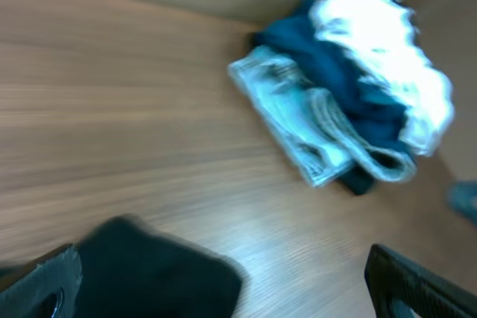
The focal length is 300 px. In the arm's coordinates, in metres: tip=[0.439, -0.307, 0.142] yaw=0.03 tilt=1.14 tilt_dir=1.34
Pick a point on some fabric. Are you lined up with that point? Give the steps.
Fabric: at (373, 110)
Going straight down, the gripper lands at: (116, 311)
Offset right in the image ≈ 0.234 m
Offset up in the image ≈ 0.223 m
Image right, in the arm's axes = (cos(yaw), sin(yaw)) = (cos(0.03), sin(0.03)) = (1.000, 0.030)
Image up, in the arm's axes = (-sin(yaw), cos(yaw)) = (-0.030, 1.000)
Move = offset right × image right + offset up × image up = 0.234 × (1.000, 0.030) + 0.223 × (-0.030, 1.000) = (0.227, 0.230) m
Target = tip + move = (0.439, -0.307) + (0.227, 0.230) = (0.666, -0.077) m
Length of the move = √(0.227² + 0.230²) = 0.323 m
Lined up (within 0.02 m)? 0.323 ≥ 0.02, so no
